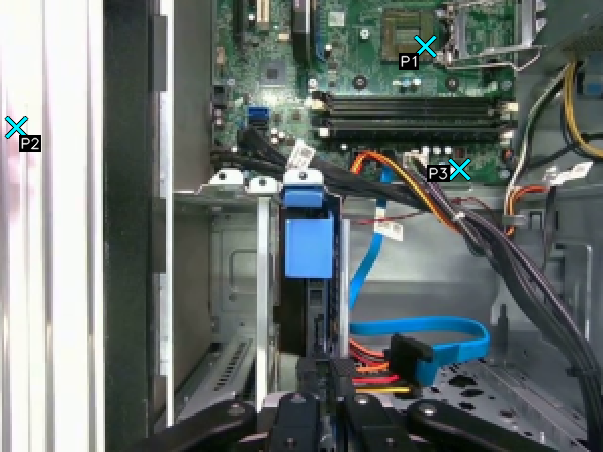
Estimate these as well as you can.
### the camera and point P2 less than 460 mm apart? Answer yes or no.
Yes

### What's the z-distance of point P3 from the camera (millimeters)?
304 mm

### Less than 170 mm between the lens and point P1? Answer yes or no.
No

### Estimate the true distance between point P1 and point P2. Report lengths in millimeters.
365 mm

